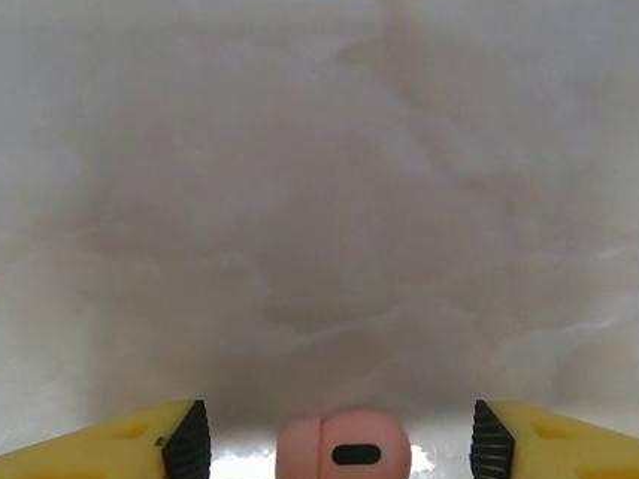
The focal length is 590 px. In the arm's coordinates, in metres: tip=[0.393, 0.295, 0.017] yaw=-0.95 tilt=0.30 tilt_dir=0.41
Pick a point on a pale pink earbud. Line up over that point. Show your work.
Pale pink earbud: pixel (350, 458)
Going straight down, the gripper lands at: (343, 429)
Gap right in the picture ≈ 0.000 m
Gap up in the picture ≈ -0.001 m
Picture right, in the arm's axes = (cos(yaw), sin(yaw)) = (cos(-0.95), sin(-0.95)) = (0.582, -0.813)
Picture up, in the arm's axes = (-sin(yaw), cos(yaw)) = (0.813, 0.582)
Move = gap right · picture right + gap up · picture up = 0.000 · (0.582, -0.813) + (-0.001) · (0.813, 0.582) = (-0.001, -0.001) m
Goal = tip + move = (0.393, 0.295) + (-0.001, -0.001) = (0.392, 0.294) m
Distance to move = √((-0.001)² + (-0.001)²) = 0.001 m
Lined up to begin with (within 0.02 m)? 0.001 < 0.02, so yes
